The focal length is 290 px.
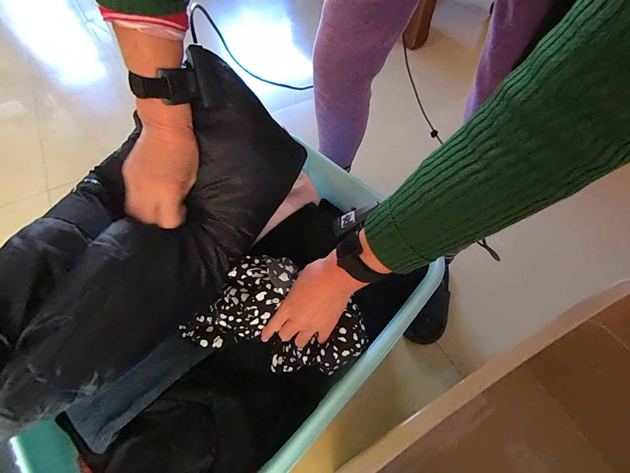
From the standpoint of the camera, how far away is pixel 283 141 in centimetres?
49.1

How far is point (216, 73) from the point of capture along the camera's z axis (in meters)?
0.371

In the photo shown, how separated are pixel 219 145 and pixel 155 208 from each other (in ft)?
0.397

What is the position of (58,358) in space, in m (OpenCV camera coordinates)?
(-0.218, 0.103, 0.244)

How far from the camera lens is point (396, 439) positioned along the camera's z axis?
0.328 metres

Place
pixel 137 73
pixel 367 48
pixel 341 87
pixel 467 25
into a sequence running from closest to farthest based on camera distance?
pixel 137 73, pixel 367 48, pixel 341 87, pixel 467 25

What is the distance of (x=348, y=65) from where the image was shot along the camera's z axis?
1.719 ft

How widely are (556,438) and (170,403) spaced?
933mm

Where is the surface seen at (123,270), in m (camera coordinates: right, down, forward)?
(-0.202, 0.035, 0.302)

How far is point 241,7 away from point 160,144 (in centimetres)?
253.8

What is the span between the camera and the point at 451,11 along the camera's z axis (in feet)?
6.998

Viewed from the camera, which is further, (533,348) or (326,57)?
(326,57)

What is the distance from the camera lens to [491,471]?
0.802m

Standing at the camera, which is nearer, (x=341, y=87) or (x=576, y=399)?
(x=341, y=87)

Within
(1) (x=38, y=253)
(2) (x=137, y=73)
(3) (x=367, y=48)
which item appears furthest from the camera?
(3) (x=367, y=48)

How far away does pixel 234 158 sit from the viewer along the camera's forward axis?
1.376 feet

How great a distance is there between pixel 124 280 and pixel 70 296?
1.91 inches

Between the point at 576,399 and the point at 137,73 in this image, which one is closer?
the point at 137,73

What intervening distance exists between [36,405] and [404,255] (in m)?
0.343

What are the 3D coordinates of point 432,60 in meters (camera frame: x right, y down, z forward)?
(0.920, -1.382, 2.249)

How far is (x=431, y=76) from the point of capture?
7.424 feet

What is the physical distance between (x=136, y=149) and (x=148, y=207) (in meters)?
0.072

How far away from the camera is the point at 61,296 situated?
0.258 metres
